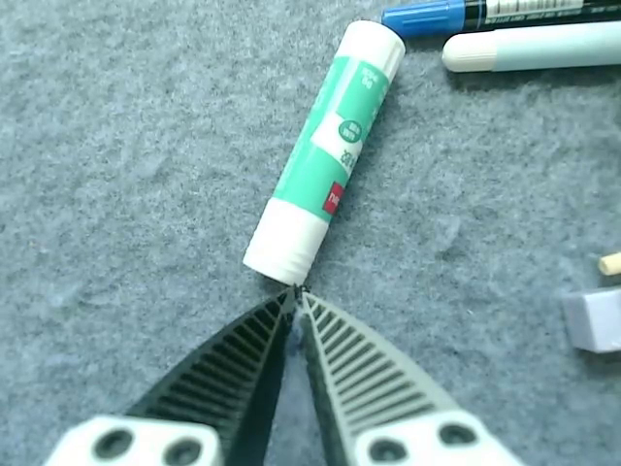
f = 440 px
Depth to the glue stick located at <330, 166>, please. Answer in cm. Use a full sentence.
The camera is separated from the glue stick located at <330, 166> by 12.5 centimetres.

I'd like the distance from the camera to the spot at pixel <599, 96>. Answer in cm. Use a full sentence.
From where the picture was taken, the spot at pixel <599, 96> is about 13.5 centimetres away.

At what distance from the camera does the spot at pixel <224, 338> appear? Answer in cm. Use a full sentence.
The distance between the lens and the spot at pixel <224, 338> is 10.5 centimetres.

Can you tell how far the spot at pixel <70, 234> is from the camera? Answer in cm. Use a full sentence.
The camera depth at the spot at pixel <70, 234> is 15.4 centimetres.

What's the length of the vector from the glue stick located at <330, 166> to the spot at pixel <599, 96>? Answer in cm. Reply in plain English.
Straight-line distance, the glue stick located at <330, 166> to the spot at pixel <599, 96>: 8.7 centimetres.

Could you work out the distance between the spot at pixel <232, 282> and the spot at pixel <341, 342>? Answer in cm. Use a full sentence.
The vector from the spot at pixel <232, 282> to the spot at pixel <341, 342> has a length of 5.3 centimetres.

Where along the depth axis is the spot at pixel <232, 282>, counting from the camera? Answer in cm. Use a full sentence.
The spot at pixel <232, 282> appears at a camera distance of 14.4 centimetres.

